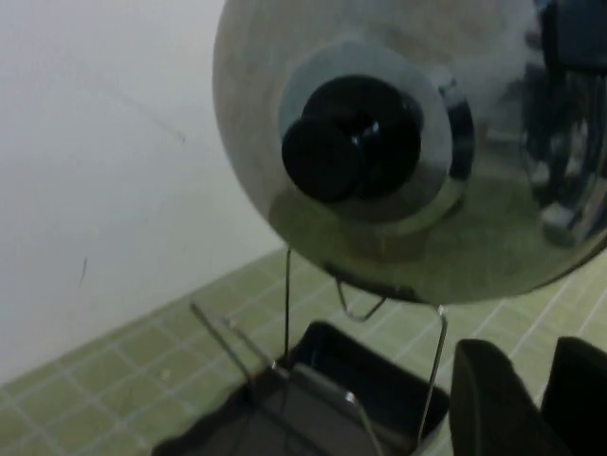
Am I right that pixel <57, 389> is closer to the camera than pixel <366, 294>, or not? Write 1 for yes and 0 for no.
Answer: 1
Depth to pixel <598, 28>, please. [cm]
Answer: Approximately 20.0 centimeters.
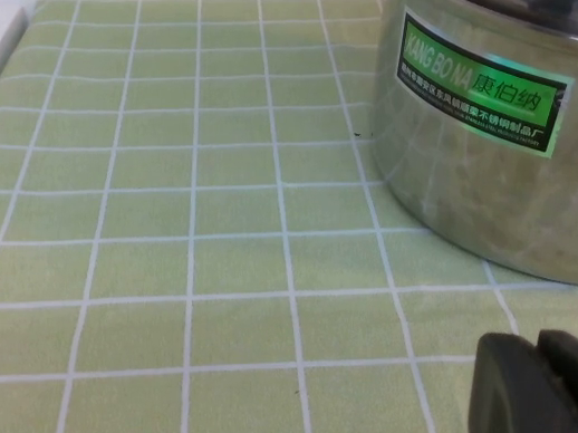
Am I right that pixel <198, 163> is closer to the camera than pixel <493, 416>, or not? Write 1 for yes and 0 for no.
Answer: 0
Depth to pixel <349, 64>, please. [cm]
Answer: Approximately 50.4 centimeters.
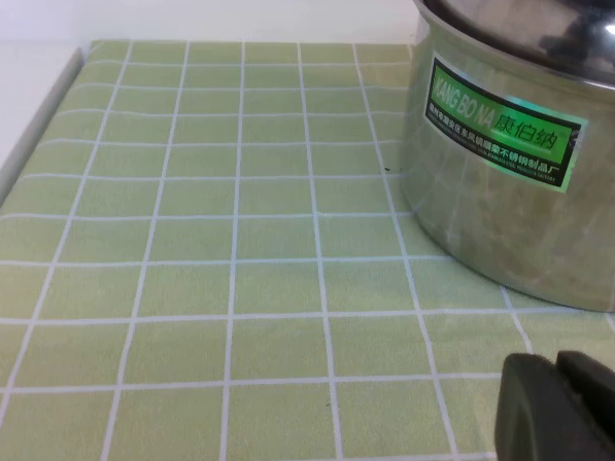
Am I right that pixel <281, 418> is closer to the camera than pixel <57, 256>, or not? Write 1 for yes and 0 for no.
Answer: 1
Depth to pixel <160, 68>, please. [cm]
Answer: Approximately 54.1 centimeters.
